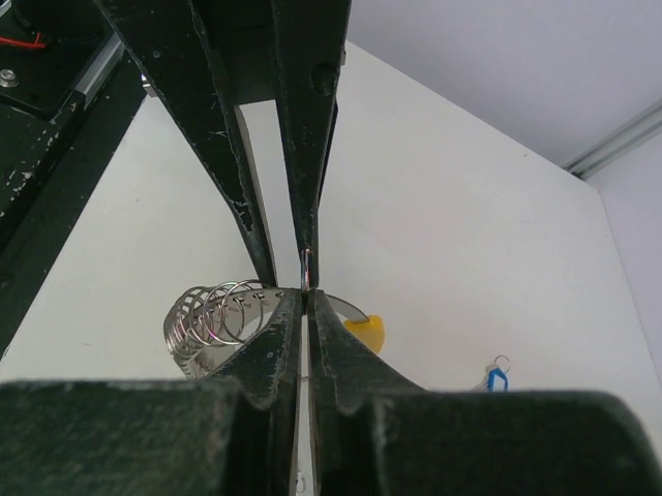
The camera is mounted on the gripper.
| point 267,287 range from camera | 16.5 cm |
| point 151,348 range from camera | 29.4 cm |
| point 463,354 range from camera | 44.0 cm |
